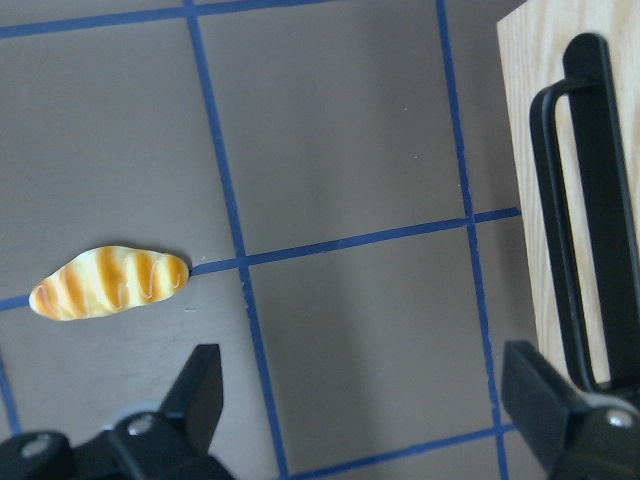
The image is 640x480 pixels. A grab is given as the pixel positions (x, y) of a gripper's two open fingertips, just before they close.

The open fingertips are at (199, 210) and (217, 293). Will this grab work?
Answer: No

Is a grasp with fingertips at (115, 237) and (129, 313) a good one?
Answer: Yes

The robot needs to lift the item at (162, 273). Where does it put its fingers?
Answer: [[99, 235], [125, 318]]

